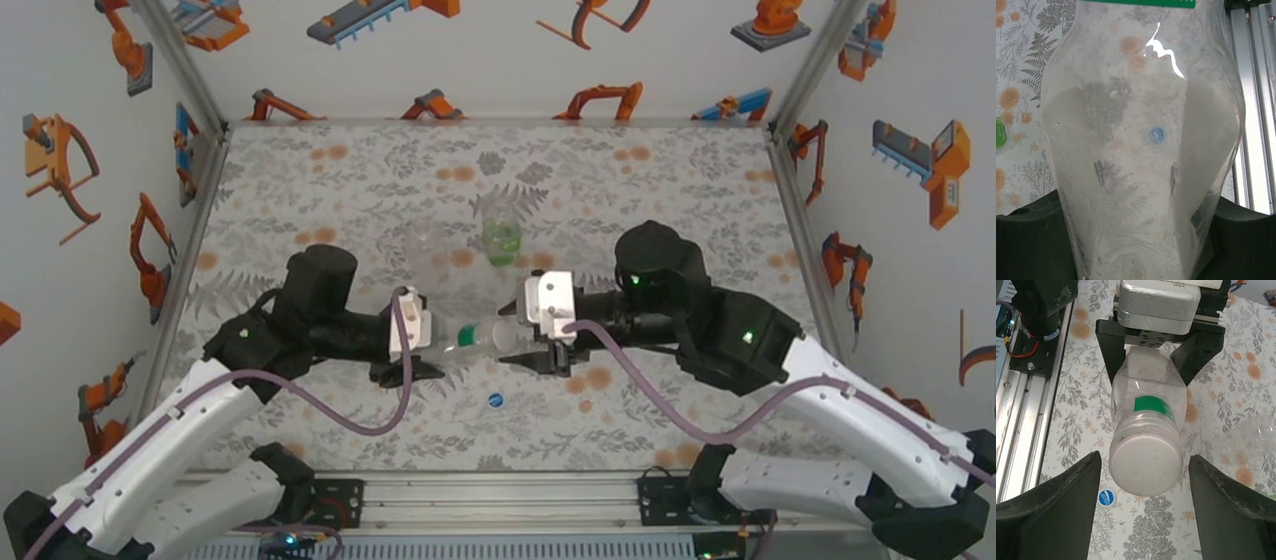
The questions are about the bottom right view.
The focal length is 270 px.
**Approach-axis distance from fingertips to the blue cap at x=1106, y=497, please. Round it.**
4 in

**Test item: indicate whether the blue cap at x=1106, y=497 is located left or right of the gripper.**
left

